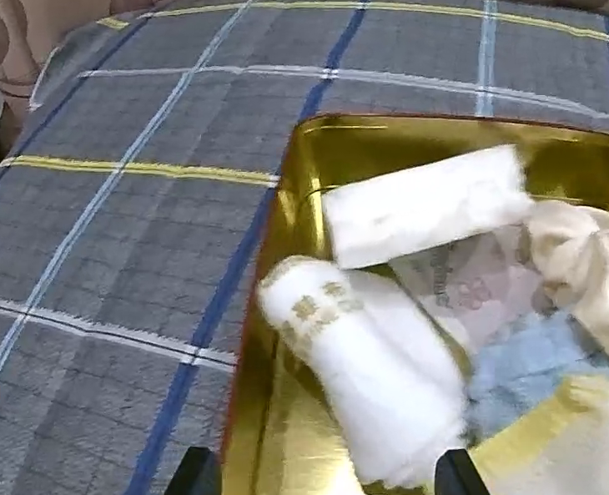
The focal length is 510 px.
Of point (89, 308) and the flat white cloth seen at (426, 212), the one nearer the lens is the flat white cloth seen at (426, 212).
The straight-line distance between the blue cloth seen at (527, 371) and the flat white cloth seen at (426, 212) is 60 millimeters.
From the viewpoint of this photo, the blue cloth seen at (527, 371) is 147 millimeters away.
